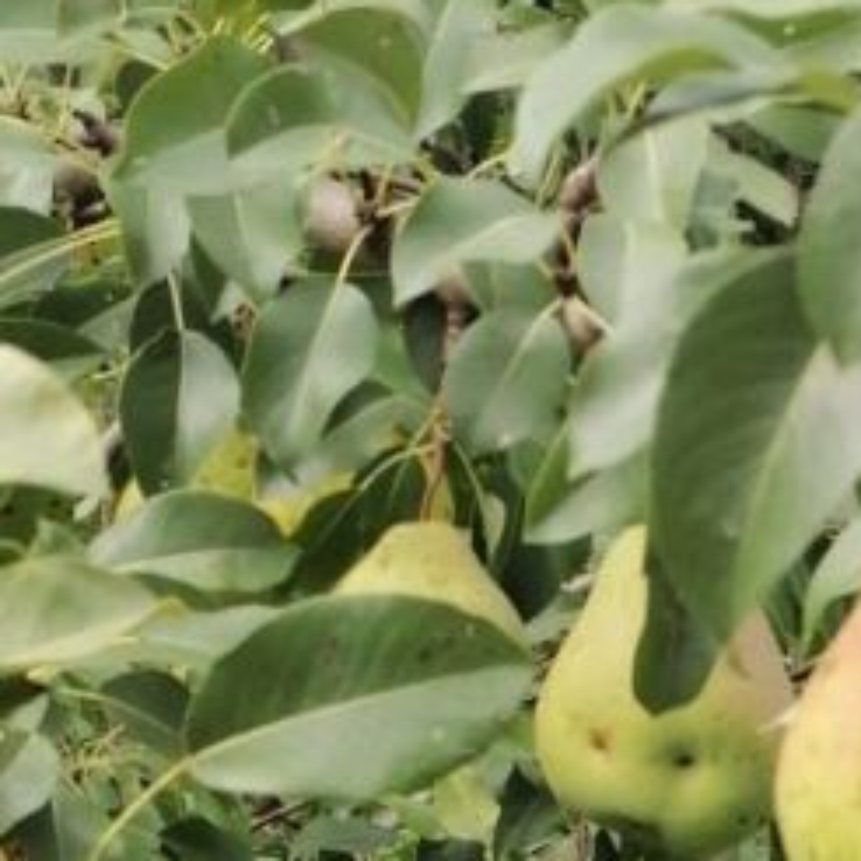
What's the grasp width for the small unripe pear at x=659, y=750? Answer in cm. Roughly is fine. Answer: 6 centimetres
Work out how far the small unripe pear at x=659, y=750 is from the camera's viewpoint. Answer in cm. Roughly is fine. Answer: 87 centimetres
